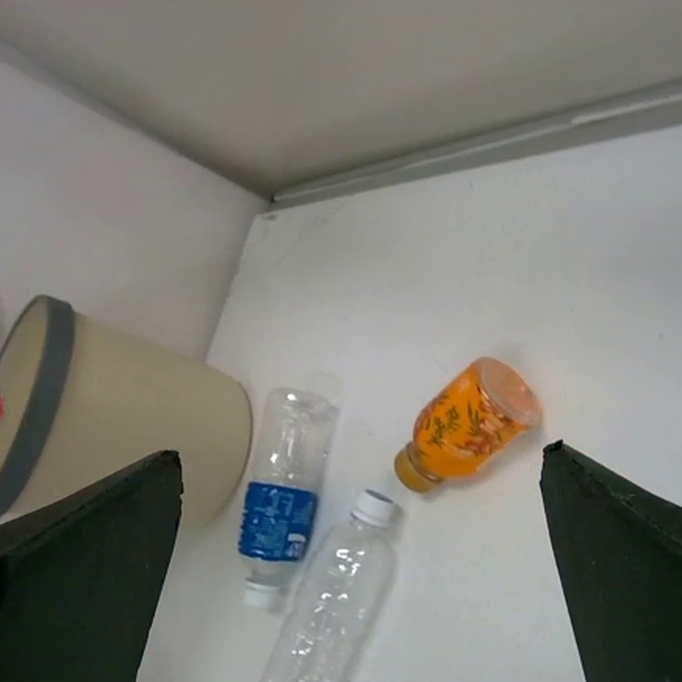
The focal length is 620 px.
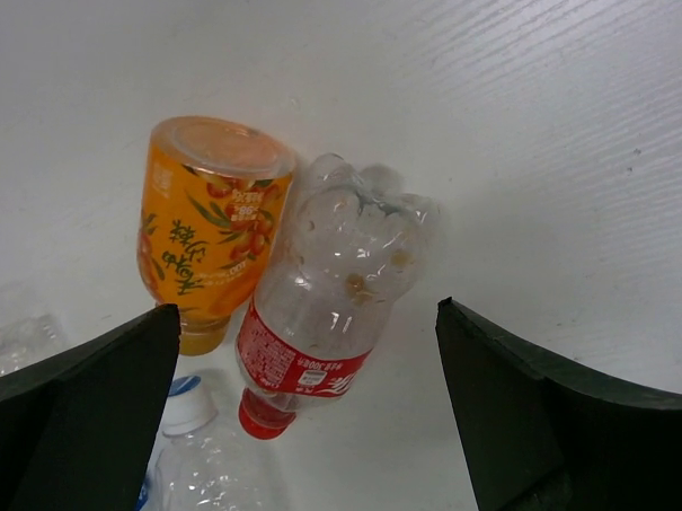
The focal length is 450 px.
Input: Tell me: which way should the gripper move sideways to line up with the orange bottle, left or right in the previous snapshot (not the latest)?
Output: right
